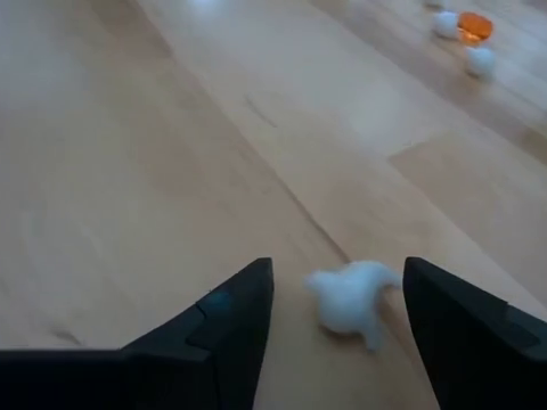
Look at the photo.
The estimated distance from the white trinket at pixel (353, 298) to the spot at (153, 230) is 68mm.
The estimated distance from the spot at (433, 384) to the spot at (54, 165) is 141mm.
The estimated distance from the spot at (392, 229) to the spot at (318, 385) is 62mm.
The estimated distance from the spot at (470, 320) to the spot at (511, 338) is 10mm.
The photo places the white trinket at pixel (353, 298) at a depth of 107mm.
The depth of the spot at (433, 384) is 84mm.
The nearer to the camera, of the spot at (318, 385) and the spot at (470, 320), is the spot at (470, 320).
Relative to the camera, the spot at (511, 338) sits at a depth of 57mm.
